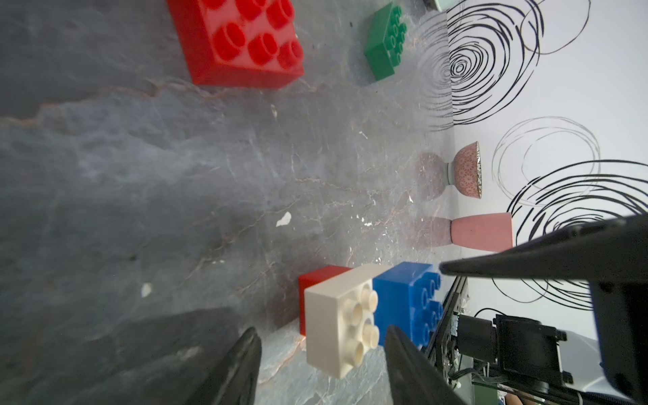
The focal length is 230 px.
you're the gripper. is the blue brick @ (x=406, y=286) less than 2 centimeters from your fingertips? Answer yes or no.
no
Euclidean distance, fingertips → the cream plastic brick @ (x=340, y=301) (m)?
approx. 0.015 meters
